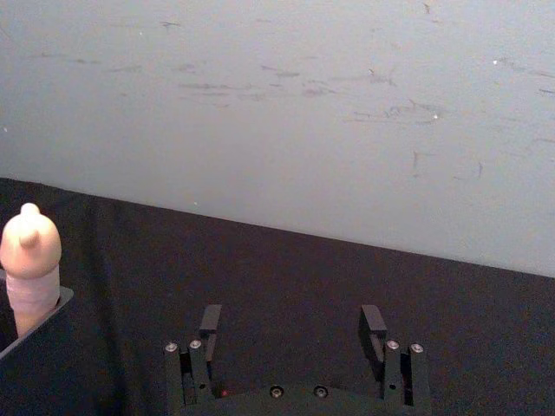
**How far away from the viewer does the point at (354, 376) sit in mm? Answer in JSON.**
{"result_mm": 254}

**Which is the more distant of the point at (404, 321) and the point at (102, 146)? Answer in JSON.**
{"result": "point at (102, 146)"}

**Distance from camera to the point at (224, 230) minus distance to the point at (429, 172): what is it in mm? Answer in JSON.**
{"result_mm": 58}

